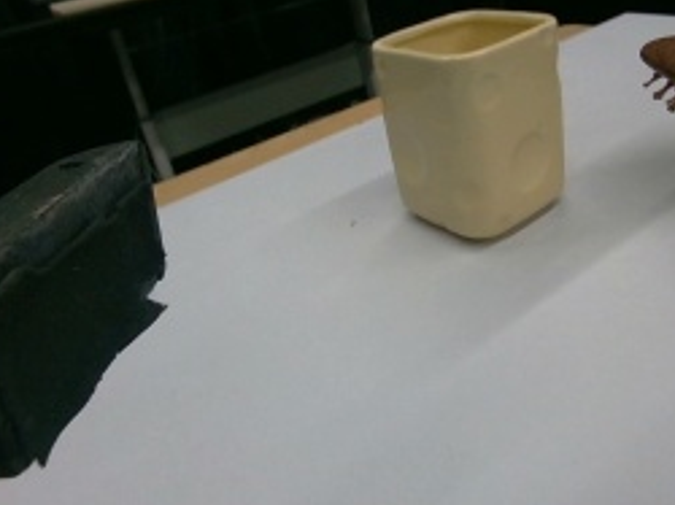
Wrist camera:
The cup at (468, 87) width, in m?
Approximately 0.10 meters.
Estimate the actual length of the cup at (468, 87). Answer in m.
around 0.14 meters
